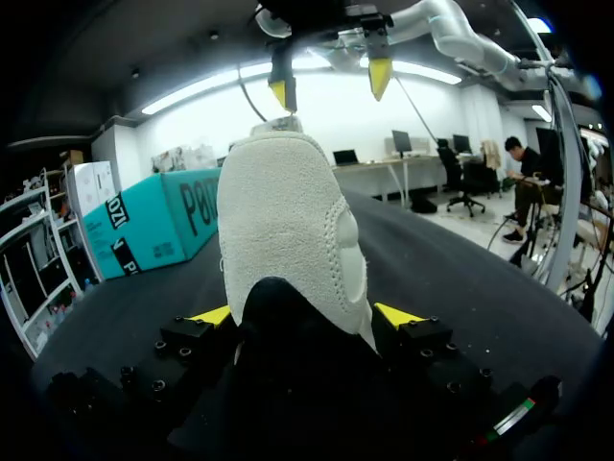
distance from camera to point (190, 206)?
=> ~342 mm
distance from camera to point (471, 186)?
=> ~2224 mm
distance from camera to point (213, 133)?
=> ~2674 mm
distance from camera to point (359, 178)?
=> ~3204 mm
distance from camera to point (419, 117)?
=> ~2926 mm
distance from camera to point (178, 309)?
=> ~175 mm
